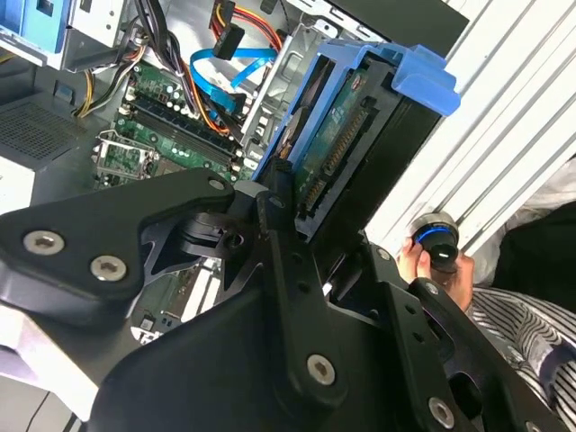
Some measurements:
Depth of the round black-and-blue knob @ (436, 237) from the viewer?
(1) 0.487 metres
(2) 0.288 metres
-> (1)
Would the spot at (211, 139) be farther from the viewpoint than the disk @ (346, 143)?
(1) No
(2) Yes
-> (2)
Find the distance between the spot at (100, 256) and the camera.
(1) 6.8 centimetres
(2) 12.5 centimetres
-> (1)
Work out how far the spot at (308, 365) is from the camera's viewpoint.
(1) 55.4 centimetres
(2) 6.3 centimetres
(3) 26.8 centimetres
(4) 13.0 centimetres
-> (2)
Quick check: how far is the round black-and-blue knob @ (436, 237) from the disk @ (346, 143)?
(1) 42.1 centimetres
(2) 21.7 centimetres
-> (1)
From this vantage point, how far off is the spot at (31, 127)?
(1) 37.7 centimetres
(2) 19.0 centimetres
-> (1)
